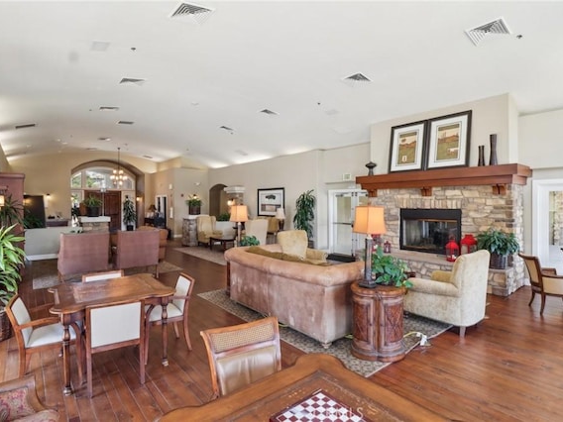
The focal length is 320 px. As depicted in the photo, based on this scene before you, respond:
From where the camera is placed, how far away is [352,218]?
900 centimetres

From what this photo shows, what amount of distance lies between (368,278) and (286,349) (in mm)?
1165

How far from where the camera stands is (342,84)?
5843 mm

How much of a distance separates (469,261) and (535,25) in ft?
9.67

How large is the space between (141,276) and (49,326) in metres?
0.94

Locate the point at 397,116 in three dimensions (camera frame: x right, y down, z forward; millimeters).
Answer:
(2473, -2009, 6894)

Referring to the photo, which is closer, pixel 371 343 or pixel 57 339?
pixel 57 339

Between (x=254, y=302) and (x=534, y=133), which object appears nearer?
(x=254, y=302)

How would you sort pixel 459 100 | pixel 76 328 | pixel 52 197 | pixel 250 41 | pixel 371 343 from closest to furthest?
1. pixel 76 328
2. pixel 371 343
3. pixel 250 41
4. pixel 459 100
5. pixel 52 197

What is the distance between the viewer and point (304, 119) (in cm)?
778

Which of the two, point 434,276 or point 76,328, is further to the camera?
point 434,276

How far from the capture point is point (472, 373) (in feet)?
9.84

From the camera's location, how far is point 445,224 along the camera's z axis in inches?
256

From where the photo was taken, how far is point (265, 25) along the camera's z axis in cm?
408

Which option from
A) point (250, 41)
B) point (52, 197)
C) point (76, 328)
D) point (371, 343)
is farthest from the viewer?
point (52, 197)

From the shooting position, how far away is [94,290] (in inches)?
122

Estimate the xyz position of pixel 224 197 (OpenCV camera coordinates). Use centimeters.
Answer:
(-259, -61, 1473)

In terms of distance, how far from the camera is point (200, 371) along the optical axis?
3.07 m

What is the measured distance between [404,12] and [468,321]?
367 cm

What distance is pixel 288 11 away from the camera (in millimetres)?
3768

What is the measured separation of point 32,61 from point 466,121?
716cm

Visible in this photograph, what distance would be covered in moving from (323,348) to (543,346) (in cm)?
242

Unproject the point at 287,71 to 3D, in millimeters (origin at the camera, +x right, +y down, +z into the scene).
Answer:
(109, -2338, 5442)
